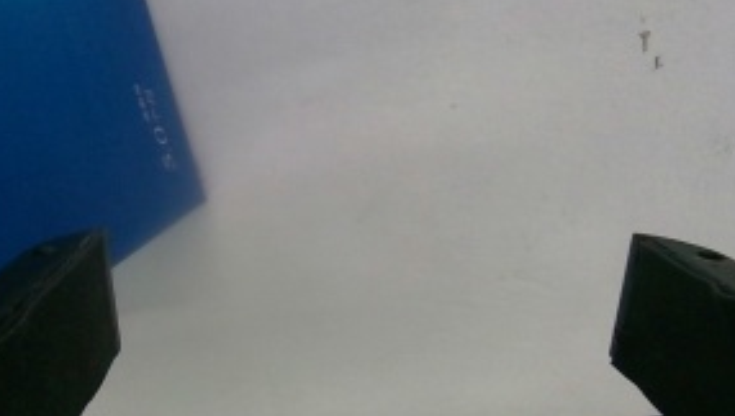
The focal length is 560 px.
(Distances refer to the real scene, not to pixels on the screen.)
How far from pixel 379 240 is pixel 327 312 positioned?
0.134 feet

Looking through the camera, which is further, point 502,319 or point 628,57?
point 502,319

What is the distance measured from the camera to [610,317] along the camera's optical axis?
0.817 ft

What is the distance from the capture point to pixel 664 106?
0.750 ft

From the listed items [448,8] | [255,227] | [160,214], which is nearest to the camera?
[160,214]

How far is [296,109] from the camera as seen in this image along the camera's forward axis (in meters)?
0.229

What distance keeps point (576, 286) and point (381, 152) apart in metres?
0.101

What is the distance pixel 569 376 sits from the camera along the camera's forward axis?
256 millimetres

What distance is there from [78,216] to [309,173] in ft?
0.365

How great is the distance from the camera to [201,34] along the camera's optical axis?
0.728ft

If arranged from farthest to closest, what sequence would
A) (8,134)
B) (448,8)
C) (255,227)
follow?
(255,227) > (448,8) > (8,134)

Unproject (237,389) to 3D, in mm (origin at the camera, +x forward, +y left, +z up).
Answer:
(259, 62, -86)

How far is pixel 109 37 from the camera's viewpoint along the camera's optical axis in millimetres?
176

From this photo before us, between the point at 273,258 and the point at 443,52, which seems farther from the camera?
the point at 273,258

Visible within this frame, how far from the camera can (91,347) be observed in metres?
0.083

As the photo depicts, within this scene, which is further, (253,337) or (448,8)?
(253,337)

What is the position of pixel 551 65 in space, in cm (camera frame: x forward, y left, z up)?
(22.5, -7.0, 5.5)

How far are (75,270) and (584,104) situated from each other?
20.3cm

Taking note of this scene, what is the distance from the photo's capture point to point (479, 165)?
23.4cm

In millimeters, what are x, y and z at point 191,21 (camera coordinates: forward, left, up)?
(221, 72, 76)

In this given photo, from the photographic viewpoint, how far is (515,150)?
23.3 centimetres

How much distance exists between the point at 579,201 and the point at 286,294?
129 mm

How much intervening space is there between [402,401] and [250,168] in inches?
5.03
